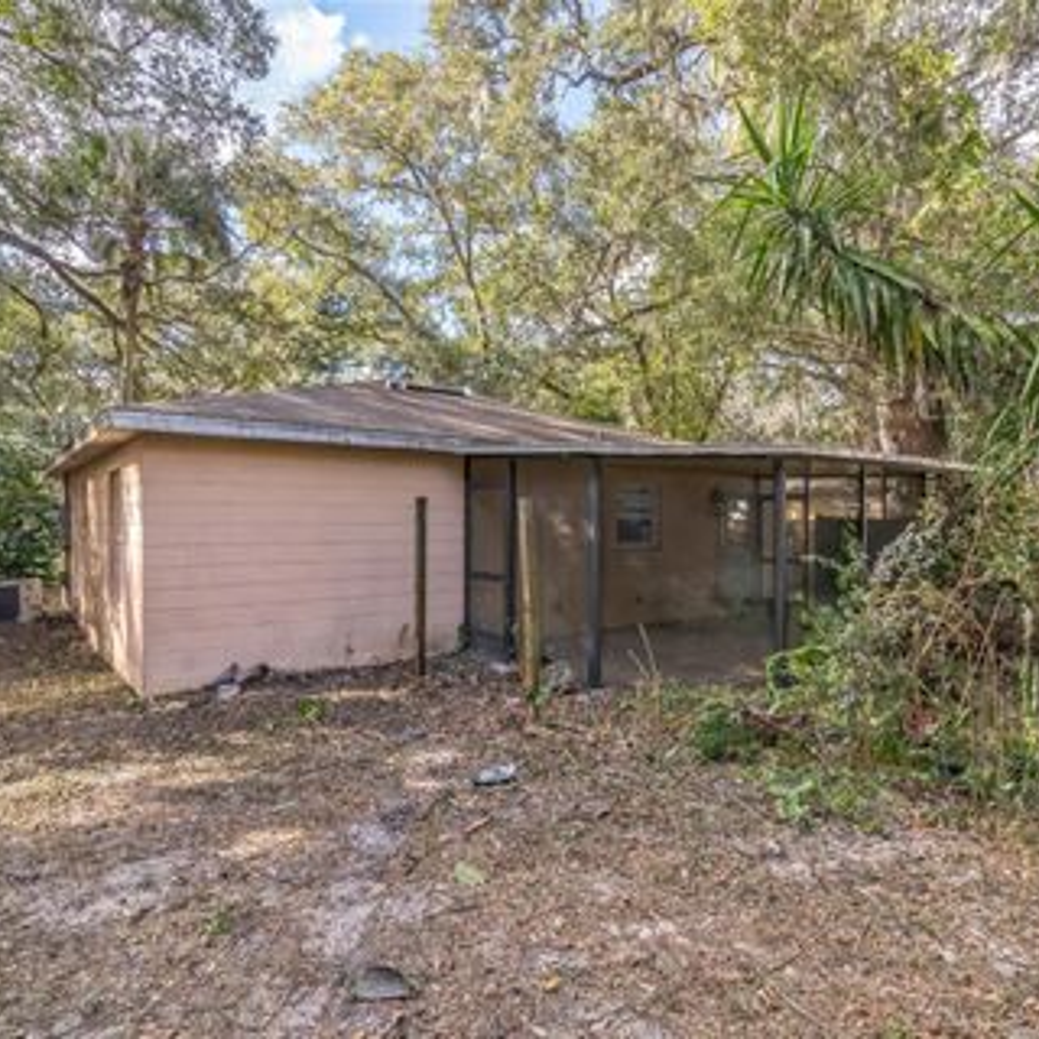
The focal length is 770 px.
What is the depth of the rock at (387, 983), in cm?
265.4
